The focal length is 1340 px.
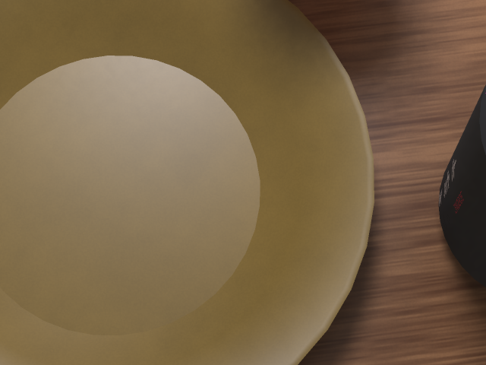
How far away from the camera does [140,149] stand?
56.1 centimetres

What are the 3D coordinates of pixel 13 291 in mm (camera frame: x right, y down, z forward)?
(-93, 44, 542)

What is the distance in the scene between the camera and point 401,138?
0.57 m

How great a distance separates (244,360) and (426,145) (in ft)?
0.41

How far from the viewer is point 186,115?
1.856 ft

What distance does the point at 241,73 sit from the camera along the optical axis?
567mm

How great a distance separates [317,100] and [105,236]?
0.340ft

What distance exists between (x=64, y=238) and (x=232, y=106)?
0.09 m

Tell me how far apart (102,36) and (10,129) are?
5.6 centimetres

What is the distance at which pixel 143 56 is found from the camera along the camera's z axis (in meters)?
0.57

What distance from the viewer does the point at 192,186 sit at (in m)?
0.56

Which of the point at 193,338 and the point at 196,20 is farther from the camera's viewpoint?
the point at 196,20

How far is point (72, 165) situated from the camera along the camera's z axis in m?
0.56

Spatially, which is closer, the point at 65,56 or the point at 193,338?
the point at 193,338

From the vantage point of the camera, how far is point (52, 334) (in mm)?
535

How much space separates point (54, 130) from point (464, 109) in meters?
0.17

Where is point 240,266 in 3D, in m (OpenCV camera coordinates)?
(-0.001, 0.034, 0.545)

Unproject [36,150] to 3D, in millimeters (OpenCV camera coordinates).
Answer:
(-86, -14, 561)

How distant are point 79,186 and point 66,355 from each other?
0.07 meters

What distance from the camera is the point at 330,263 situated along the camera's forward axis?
53.0 centimetres
